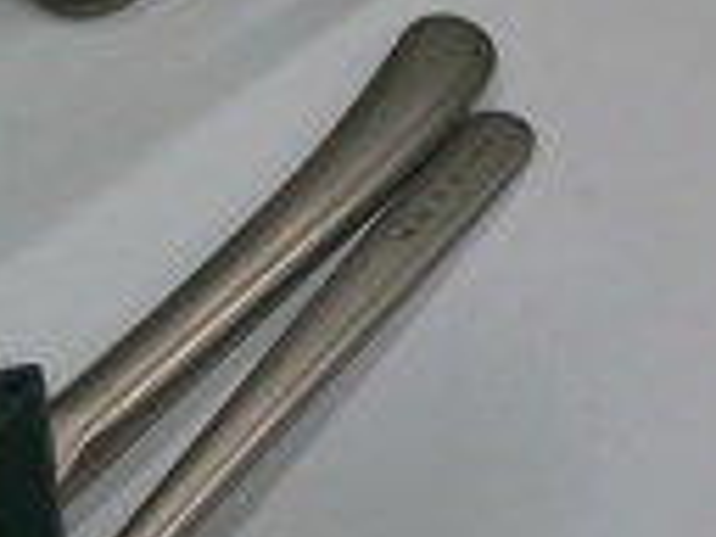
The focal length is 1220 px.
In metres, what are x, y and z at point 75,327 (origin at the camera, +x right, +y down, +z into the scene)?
(-0.039, 0.008, 0.178)

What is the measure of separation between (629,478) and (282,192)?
70 mm

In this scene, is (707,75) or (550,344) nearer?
(550,344)

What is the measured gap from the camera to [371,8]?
23.4 cm

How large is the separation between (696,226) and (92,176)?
0.10 m

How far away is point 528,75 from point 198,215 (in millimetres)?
67

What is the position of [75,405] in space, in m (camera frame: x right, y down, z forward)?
(-0.036, 0.018, 0.164)

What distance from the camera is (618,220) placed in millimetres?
195

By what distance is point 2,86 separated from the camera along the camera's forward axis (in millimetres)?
215

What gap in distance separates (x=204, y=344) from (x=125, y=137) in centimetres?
5.0

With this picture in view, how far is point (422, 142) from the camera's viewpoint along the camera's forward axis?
0.20m

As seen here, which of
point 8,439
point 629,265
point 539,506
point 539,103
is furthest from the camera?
point 539,103

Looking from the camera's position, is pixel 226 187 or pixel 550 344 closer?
pixel 550 344

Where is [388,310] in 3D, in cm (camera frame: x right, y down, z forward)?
(0.5, 0.6, 17.9)

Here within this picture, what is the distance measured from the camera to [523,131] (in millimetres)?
206

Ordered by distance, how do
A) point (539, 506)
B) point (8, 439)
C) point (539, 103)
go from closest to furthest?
point (8, 439), point (539, 506), point (539, 103)

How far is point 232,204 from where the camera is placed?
0.644 ft

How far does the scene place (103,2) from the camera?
0.23 meters

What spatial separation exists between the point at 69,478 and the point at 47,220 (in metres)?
0.05

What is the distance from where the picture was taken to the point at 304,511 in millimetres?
156

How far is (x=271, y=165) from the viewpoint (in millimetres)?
203

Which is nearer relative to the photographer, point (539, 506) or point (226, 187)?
point (539, 506)

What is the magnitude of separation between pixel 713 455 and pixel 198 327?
7.4cm
